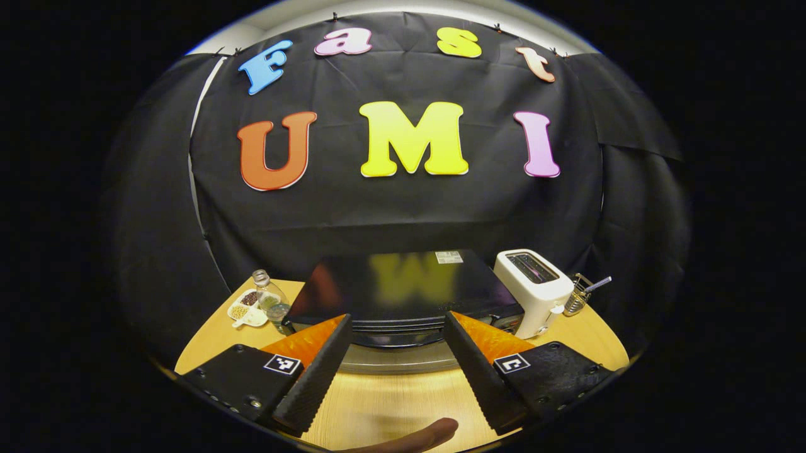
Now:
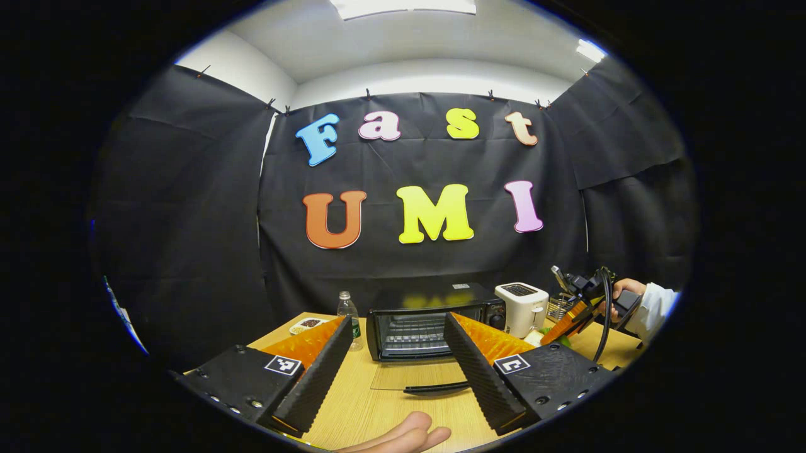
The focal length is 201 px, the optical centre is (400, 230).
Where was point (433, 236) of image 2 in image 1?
[410, 168]
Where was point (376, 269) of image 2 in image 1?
[330, 216]
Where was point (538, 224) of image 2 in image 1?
[554, 170]
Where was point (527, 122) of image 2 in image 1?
[543, 60]
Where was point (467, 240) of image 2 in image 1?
[459, 176]
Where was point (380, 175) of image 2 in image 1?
[338, 92]
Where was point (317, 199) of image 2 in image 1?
[253, 130]
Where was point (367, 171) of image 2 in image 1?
[321, 89]
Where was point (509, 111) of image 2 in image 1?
[520, 45]
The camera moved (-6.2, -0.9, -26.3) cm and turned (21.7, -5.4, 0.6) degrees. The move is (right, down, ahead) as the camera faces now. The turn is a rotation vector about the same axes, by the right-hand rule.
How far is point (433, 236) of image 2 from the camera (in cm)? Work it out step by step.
Match in image 1: (410, 168)
Lens distortion: too large to triangulate
Estimated depth ~ 89.8 cm
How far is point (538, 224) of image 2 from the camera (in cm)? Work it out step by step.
Match in image 1: (554, 170)
Lens distortion: too large to triangulate
Estimated depth ~ 83.8 cm
